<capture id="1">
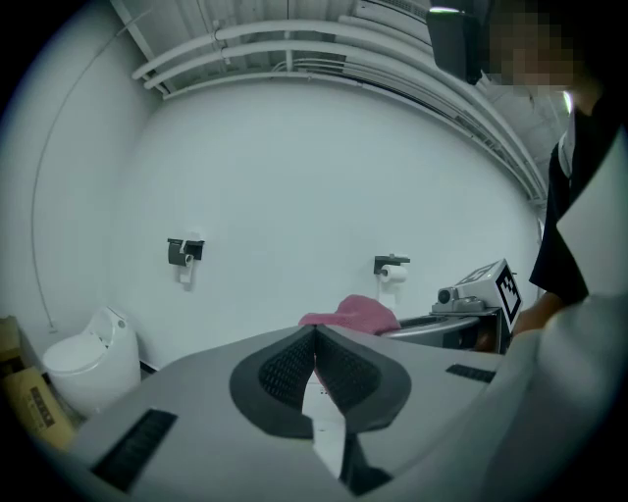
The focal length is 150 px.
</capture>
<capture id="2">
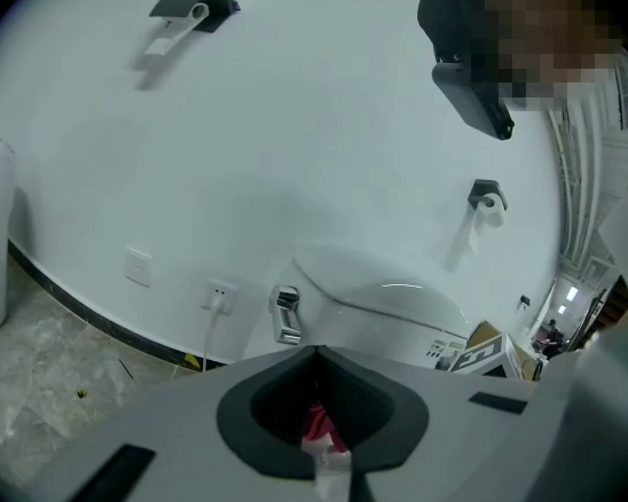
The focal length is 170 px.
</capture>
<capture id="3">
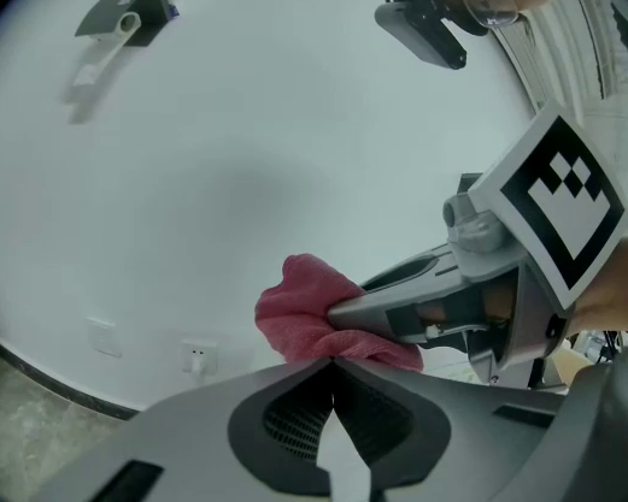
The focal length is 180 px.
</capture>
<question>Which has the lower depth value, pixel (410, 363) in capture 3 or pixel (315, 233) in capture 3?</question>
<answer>pixel (410, 363) in capture 3</answer>
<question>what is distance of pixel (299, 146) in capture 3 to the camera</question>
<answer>Maybe 35.2 cm.</answer>
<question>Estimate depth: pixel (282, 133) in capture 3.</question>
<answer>Close to 33.6 cm.</answer>
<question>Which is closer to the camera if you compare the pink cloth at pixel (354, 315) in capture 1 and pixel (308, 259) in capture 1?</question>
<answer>The pink cloth at pixel (354, 315) in capture 1 is in front.</answer>
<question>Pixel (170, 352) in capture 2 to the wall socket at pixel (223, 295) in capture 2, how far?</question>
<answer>34.0 cm</answer>
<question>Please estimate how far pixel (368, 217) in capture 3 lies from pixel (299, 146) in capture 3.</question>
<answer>Just about 22.5 cm.</answer>
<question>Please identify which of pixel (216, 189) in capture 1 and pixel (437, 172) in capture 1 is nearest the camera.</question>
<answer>Should be pixel (216, 189) in capture 1.</answer>
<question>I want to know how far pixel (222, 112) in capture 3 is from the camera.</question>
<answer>Somewhere near 29.1 cm.</answer>
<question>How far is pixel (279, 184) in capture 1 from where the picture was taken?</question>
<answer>76.6 cm, roughly.</answer>
